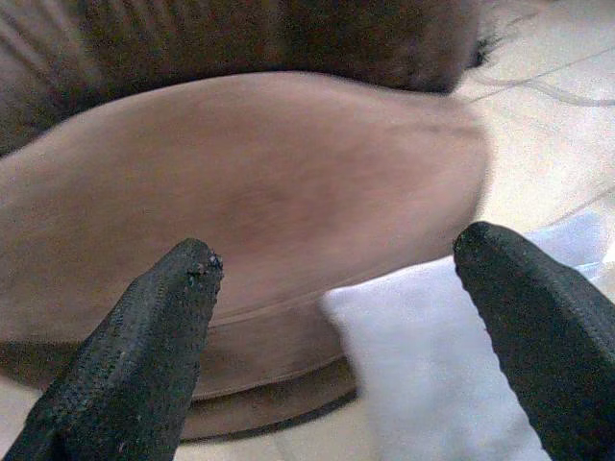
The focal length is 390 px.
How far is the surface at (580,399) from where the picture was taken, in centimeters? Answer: 6.0 cm
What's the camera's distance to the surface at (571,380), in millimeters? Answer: 62 mm
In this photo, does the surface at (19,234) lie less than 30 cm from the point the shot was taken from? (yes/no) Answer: No
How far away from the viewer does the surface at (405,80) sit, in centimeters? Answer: 60.4 cm
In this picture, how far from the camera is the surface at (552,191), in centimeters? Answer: 99.3 cm
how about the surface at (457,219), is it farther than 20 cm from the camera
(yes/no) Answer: Yes
